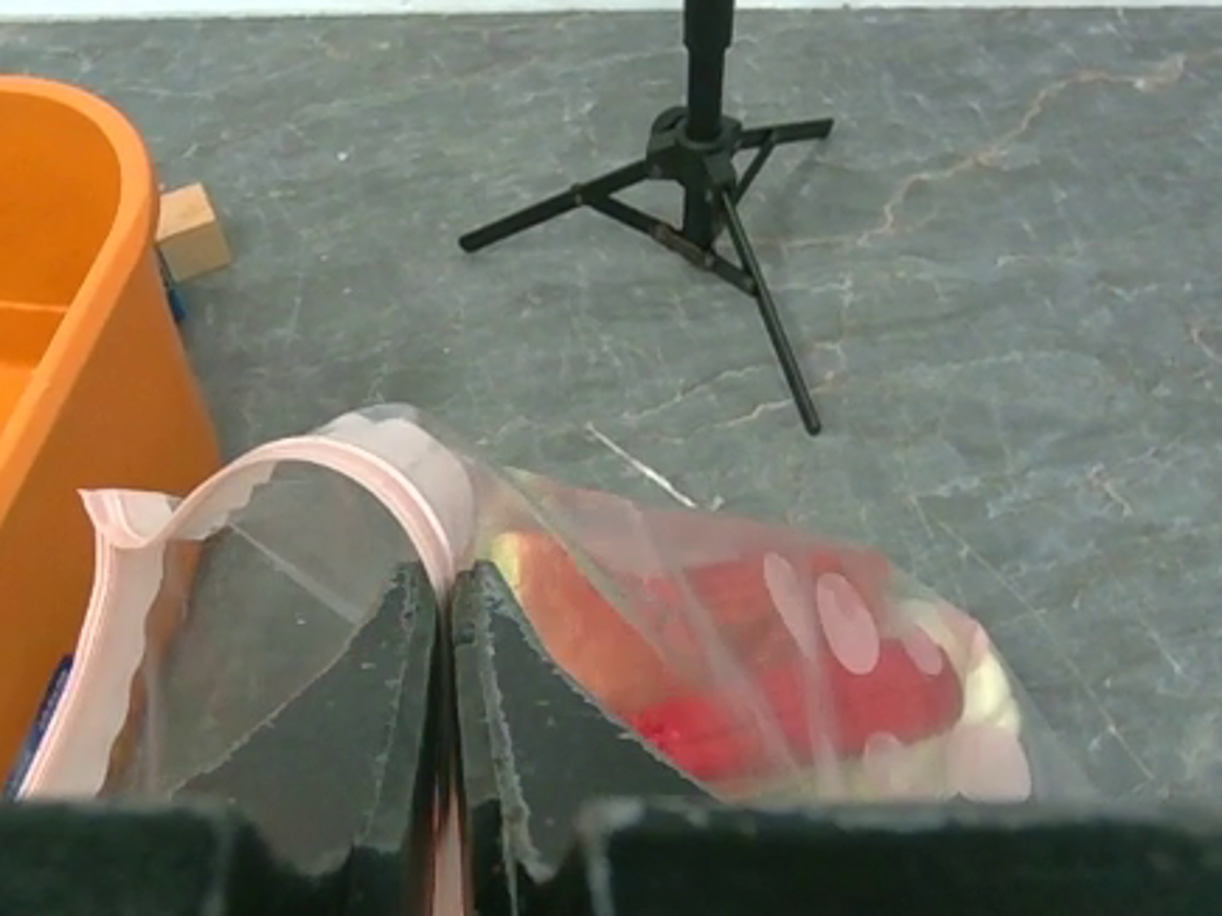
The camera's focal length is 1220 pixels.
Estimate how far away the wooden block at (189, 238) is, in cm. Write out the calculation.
Physical size ≈ 4.1 cm
Opposite edges: (170, 192), (205, 275)
Size in pixels = √((205 - 170)² + (275 - 192)²) = 90 px
Distance from the camera = focal length · physical size / size in pixels = 1220 · 4.1 / 90 = 55.6 cm
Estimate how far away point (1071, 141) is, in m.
0.564
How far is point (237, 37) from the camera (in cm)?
69.8
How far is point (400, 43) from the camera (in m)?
0.676
